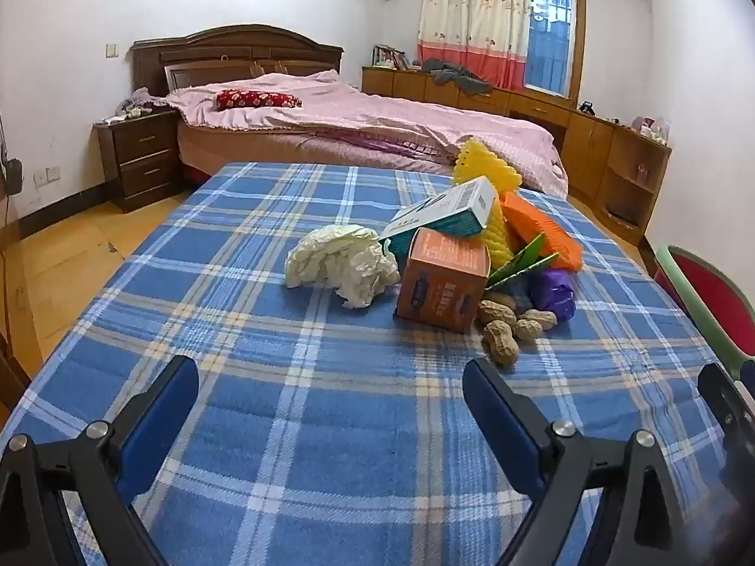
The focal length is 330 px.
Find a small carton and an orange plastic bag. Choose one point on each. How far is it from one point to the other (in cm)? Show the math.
Small carton: pixel (445, 272), depth ≈ 17.8 cm
Orange plastic bag: pixel (529, 222), depth ≈ 23.3 cm
Offset across the image ≈ 10.4 cm
Depth offset = 23.3 - 17.8 = 5.5 cm
Total distance = √(offset across the image² + depth offset²) = √(10.4² + 5.5²) = 11.8 cm
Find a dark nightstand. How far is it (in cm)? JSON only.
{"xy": [140, 158], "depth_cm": 150.8}
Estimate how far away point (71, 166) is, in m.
1.422
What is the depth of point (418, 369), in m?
0.170
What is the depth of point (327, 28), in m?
2.601
